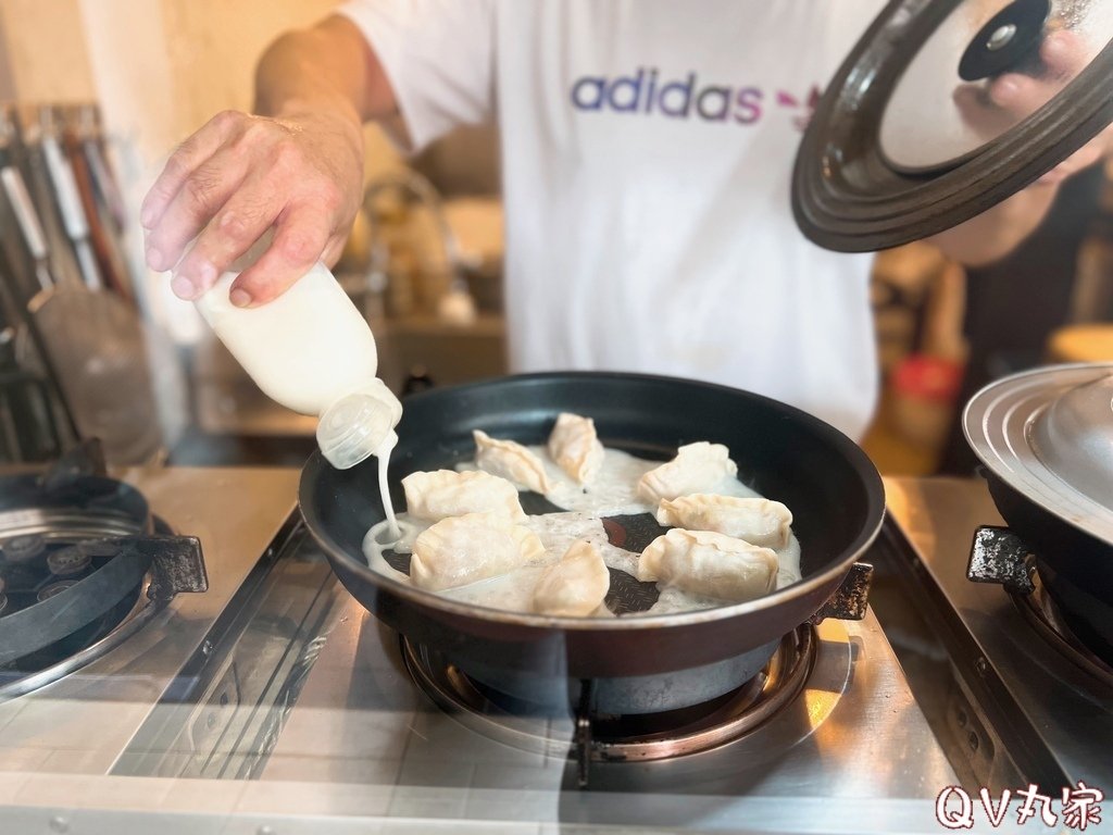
1. Camera-to-dumpling at [730, 518] range (inches)?
About 23.2 in
